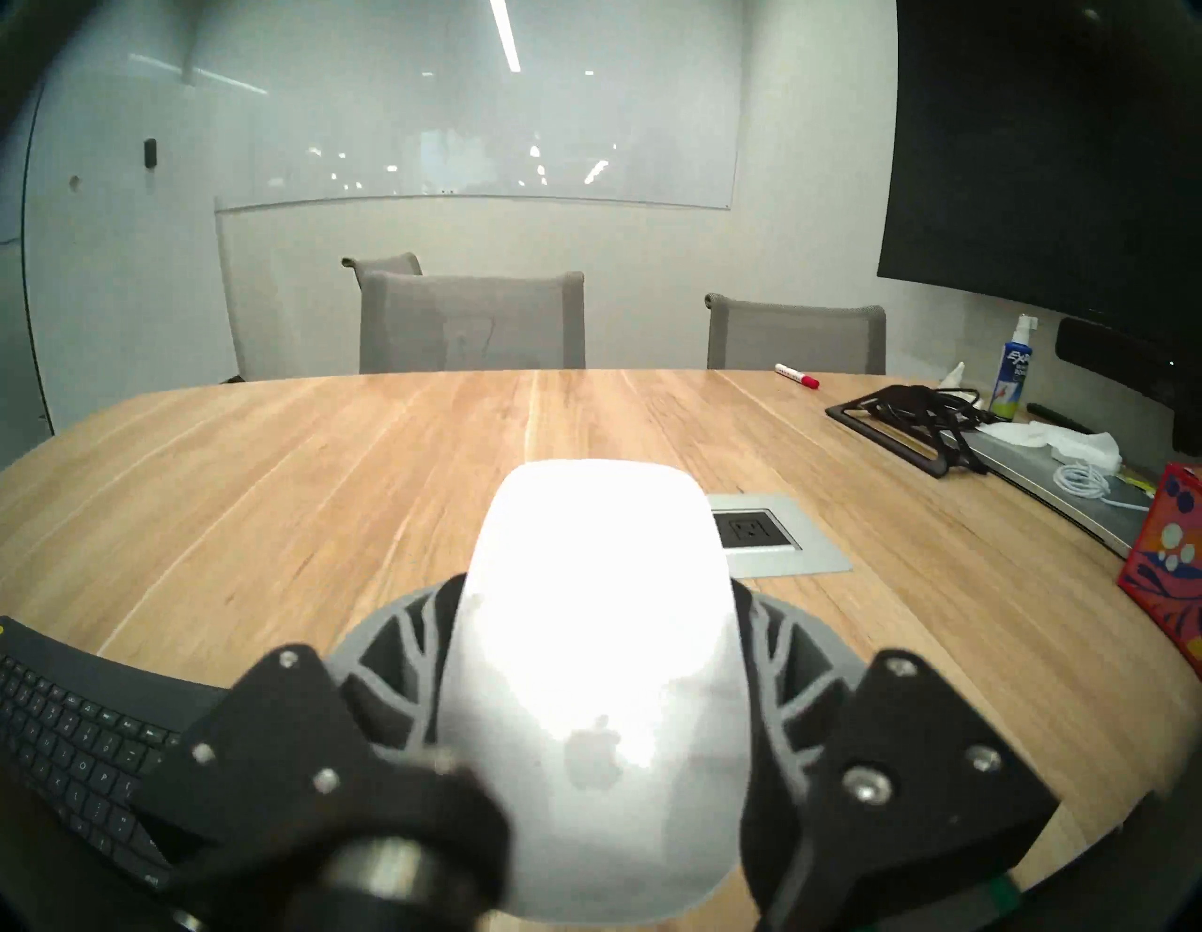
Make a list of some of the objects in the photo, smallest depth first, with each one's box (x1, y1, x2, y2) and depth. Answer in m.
black cable: [863, 385, 993, 474], 0.525 m
blue spray bottle: [989, 315, 1038, 421], 0.644 m
gray mesh chair: [360, 272, 585, 373], 0.902 m
gray mesh chair: [705, 293, 886, 374], 0.967 m
gray mesh chair: [341, 252, 422, 289], 1.739 m
glass whiteboard: [129, 0, 744, 210], 2.086 m

